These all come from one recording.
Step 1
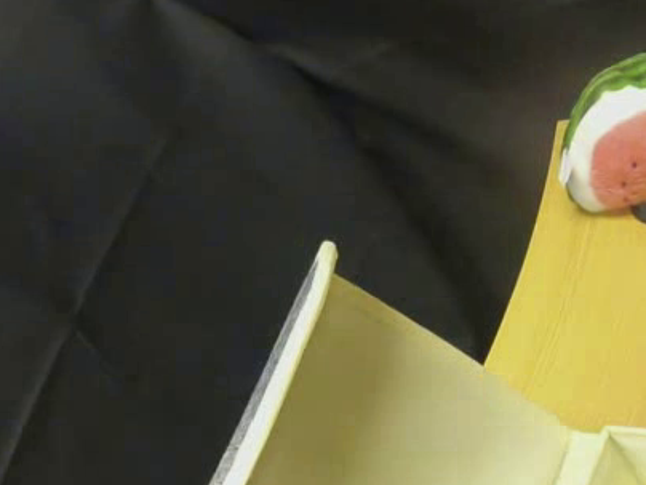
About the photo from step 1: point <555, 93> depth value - 62.7 centimetres.
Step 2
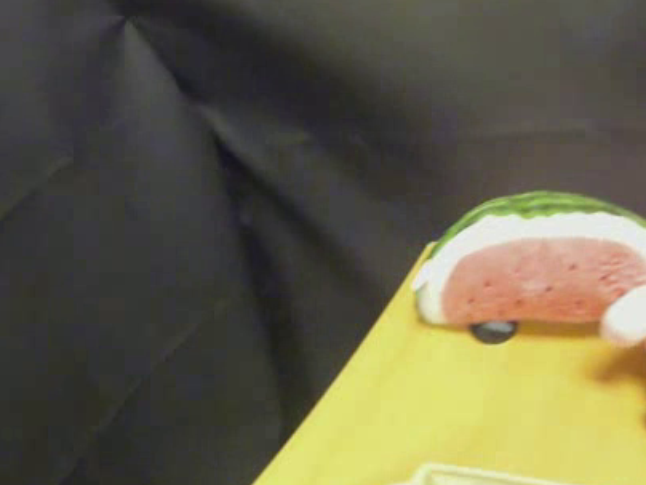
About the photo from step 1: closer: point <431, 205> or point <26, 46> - Point <26, 46>.
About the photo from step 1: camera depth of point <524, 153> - 77.5 centimetres.
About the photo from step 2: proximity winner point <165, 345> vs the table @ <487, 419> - The table @ <487, 419>.
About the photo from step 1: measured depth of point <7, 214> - 59.9 centimetres.
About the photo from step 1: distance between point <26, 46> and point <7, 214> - 30.8 centimetres.
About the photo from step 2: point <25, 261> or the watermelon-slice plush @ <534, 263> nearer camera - The watermelon-slice plush @ <534, 263>.
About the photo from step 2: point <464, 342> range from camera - 57.3 centimetres.
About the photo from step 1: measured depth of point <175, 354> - 68.9 centimetres.
